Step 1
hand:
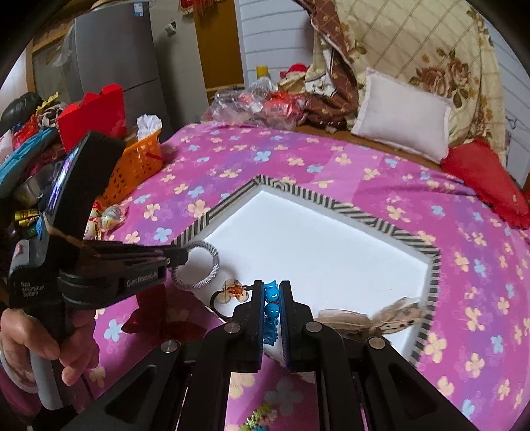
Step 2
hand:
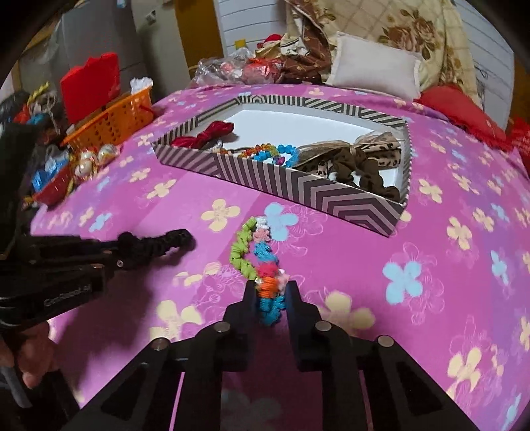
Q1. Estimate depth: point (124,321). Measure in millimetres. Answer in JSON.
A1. {"answer_mm": 127}

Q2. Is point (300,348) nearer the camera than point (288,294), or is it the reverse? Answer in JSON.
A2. {"answer": "point (300,348)"}

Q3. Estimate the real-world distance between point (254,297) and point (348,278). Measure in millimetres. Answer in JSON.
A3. {"answer_mm": 70}

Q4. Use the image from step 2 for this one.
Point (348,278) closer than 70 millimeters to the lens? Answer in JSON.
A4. {"answer": false}

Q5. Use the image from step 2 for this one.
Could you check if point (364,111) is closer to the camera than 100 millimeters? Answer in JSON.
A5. {"answer": false}

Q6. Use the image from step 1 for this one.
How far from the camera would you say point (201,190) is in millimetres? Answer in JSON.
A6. {"answer_mm": 414}

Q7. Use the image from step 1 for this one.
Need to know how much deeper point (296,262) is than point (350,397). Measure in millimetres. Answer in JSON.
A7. {"answer_mm": 229}

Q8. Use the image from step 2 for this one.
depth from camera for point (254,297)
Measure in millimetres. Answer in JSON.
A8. {"answer_mm": 105}

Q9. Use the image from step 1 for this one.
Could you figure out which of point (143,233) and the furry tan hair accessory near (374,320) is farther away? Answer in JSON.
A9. {"answer": "point (143,233)"}

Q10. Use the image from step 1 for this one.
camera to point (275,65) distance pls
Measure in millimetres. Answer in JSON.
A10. {"answer_mm": 823}

